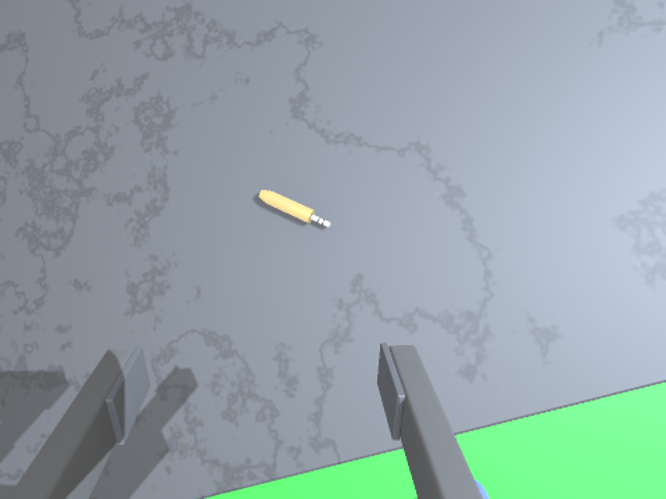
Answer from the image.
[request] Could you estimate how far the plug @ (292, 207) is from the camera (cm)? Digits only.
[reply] 26.9
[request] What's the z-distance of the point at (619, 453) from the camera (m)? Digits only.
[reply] 0.862
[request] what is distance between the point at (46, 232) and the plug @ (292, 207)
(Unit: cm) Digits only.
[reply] 21.1
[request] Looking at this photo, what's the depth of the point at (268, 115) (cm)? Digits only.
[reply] 29.2
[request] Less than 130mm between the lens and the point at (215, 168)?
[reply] nope
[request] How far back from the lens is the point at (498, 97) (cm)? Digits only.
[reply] 26.8
